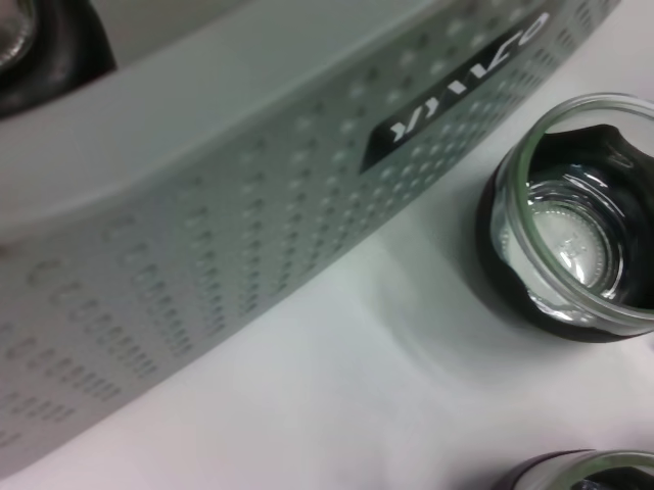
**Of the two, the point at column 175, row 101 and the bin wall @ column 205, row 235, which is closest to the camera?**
The point at column 175, row 101

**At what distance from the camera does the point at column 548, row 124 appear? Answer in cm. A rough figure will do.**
20 cm

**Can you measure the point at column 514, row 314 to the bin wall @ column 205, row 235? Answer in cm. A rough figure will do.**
15 cm

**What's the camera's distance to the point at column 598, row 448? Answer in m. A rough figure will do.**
0.21 m

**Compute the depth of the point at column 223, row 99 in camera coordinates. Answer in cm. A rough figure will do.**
6 cm

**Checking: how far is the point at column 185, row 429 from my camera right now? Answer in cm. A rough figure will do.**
20 cm

